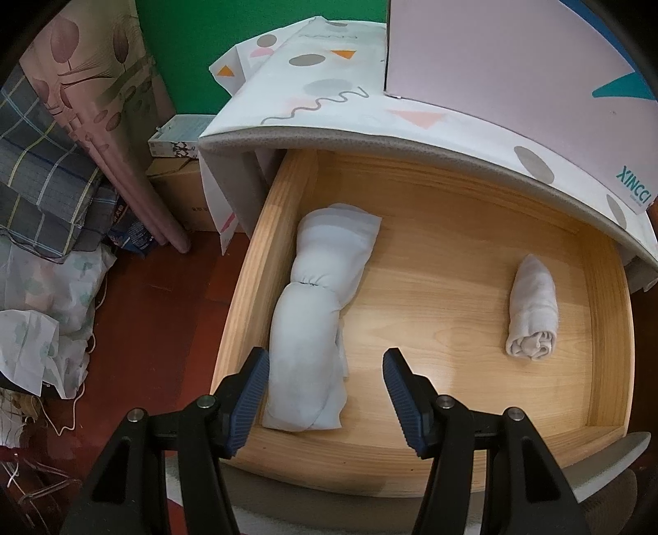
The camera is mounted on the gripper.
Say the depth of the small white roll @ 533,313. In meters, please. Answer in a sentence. From the lens, the small white roll @ 533,313 is about 0.159m away.
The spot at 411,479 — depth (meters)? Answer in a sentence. The z-distance from the camera to the spot at 411,479 is 0.106m.
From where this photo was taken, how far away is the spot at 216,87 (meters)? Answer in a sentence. From where the picture was taken, the spot at 216,87 is about 0.400m away.
